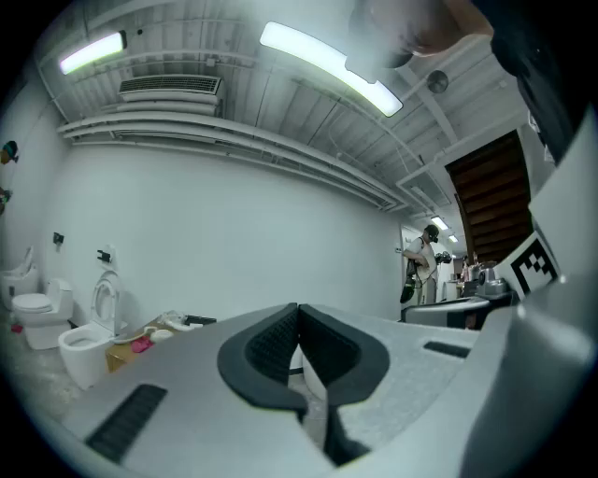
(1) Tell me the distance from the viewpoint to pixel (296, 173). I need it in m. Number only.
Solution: 1.78
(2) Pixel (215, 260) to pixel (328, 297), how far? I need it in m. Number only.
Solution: 1.40
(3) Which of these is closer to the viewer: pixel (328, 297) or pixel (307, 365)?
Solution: pixel (307, 365)
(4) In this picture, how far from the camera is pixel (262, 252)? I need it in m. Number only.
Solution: 1.51
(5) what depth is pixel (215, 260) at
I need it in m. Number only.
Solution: 1.30
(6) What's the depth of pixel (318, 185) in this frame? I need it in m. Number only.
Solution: 2.07
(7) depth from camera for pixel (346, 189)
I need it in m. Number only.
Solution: 2.05
